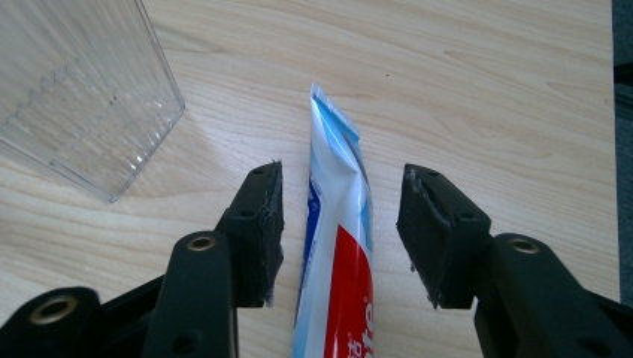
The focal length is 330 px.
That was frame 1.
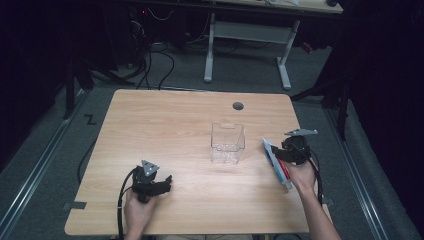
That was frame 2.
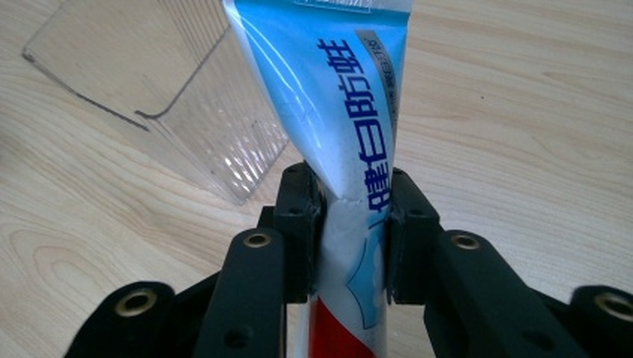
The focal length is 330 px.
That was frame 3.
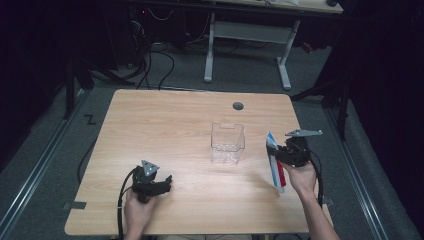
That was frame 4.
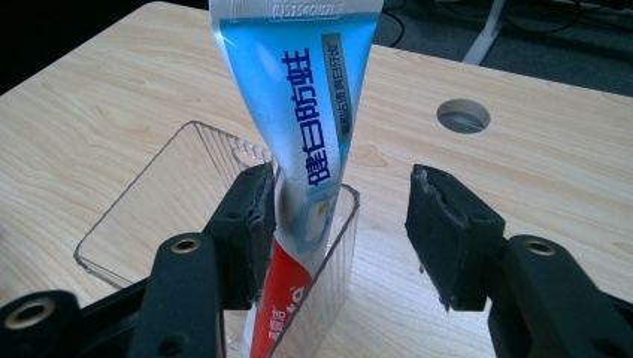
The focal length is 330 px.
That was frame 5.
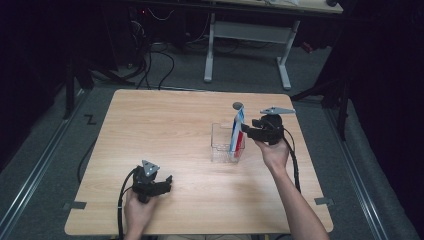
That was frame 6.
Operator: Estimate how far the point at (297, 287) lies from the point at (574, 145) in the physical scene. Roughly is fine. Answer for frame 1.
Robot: Around 0.20 m
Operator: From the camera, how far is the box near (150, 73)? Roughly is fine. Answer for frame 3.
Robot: Around 0.23 m
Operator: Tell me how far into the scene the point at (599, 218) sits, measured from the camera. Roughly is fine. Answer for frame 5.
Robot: Around 0.24 m
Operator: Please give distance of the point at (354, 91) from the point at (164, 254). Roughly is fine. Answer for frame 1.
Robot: Around 0.16 m
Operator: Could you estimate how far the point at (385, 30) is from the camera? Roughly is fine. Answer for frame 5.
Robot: Around 1.58 m
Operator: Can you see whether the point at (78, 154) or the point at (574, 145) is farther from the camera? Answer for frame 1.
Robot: The point at (574, 145)
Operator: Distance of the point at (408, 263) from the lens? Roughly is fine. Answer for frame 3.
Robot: Around 0.08 m
